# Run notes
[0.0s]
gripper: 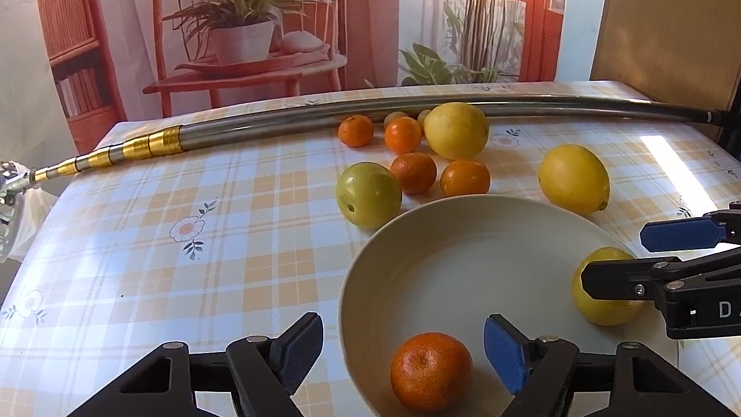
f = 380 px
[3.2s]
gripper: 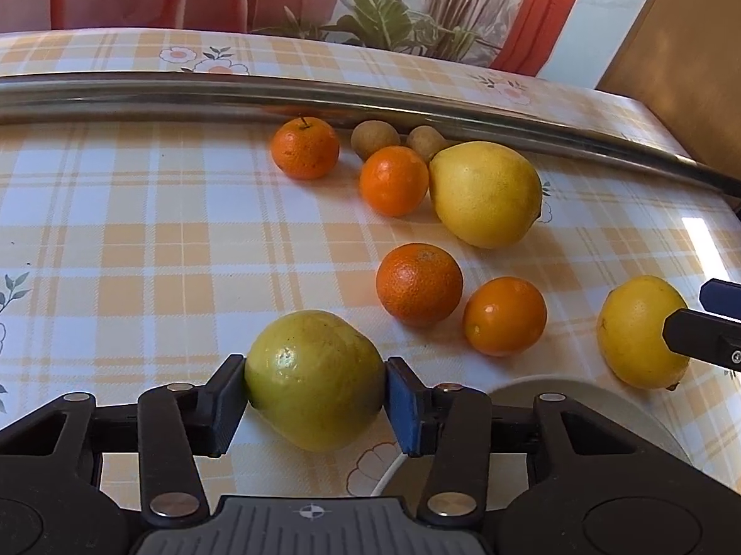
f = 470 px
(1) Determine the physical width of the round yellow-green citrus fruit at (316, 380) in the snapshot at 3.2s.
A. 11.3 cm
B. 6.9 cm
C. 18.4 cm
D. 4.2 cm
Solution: D. 4.2 cm
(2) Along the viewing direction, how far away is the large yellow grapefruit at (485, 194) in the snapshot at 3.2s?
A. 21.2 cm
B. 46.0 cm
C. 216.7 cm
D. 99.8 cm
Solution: A. 21.2 cm
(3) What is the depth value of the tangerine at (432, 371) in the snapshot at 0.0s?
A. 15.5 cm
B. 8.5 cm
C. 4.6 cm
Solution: A. 15.5 cm
